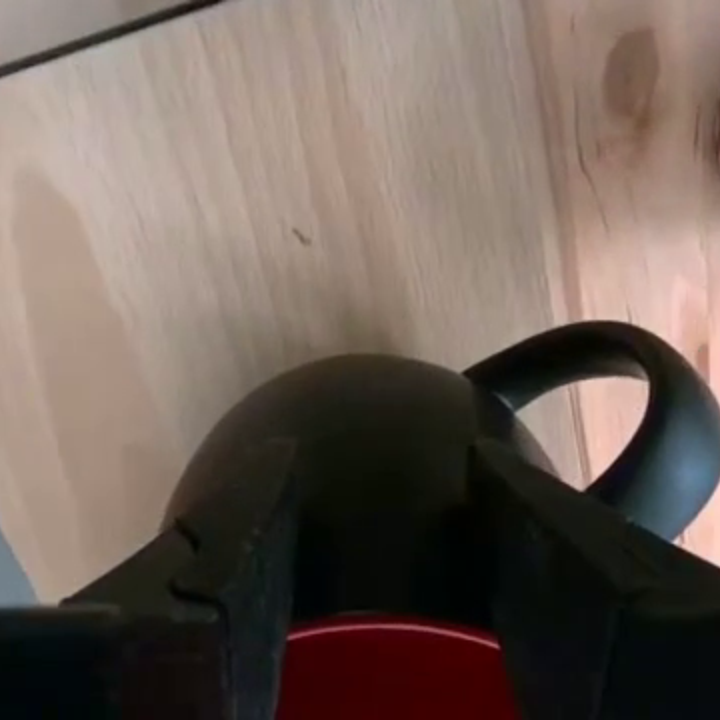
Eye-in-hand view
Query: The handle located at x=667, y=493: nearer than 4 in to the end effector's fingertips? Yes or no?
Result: yes
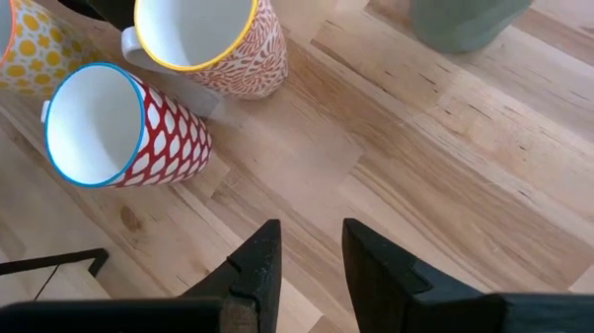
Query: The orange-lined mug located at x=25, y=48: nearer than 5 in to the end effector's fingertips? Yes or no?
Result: no
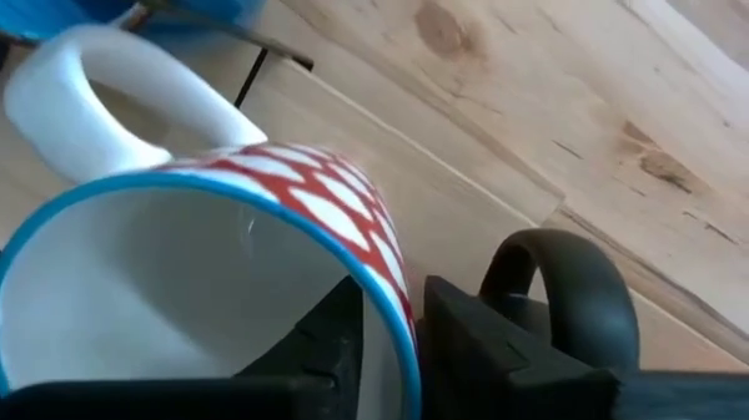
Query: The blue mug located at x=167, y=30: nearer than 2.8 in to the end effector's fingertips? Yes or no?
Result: no
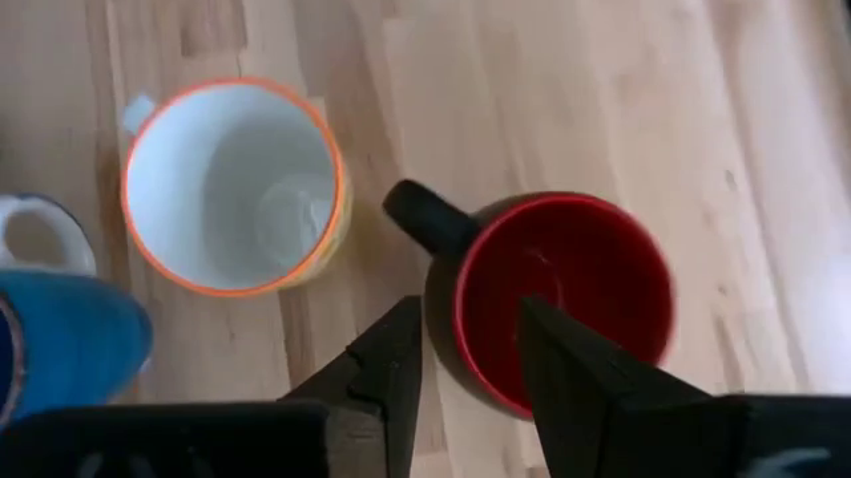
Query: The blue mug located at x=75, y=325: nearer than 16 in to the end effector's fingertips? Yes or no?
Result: yes
